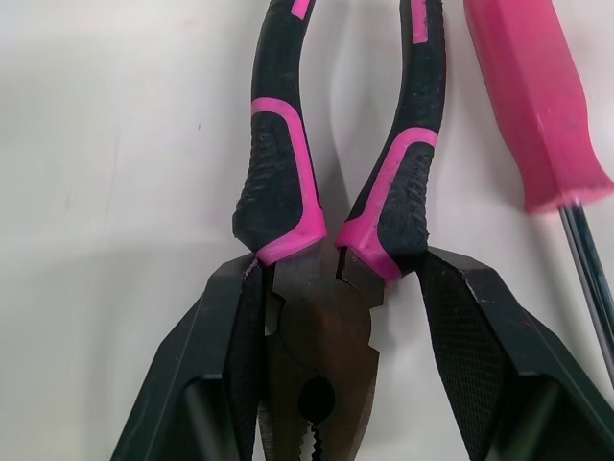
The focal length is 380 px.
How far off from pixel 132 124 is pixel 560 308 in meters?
0.13

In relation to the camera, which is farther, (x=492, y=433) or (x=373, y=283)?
(x=373, y=283)

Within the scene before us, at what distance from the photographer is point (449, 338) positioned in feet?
0.26

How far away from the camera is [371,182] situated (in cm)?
9.3

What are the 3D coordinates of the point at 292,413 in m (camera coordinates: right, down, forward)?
(-0.003, 0.037, 0.076)

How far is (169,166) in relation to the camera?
110mm

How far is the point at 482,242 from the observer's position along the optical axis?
0.11 m

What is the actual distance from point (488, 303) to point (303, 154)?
0.05 m

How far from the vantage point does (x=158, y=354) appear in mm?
61

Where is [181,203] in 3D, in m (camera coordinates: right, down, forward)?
(-0.036, -0.008, 0.107)

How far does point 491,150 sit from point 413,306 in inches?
2.22

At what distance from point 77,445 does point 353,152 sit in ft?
0.34

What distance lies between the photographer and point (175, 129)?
4.46 inches

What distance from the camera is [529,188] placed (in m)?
0.10

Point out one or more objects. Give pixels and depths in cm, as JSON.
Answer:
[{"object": "pink-handled screwdriver", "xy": [537, 107], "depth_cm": 9.9}]

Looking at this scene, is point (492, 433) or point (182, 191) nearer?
point (492, 433)

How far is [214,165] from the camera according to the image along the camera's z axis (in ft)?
0.36
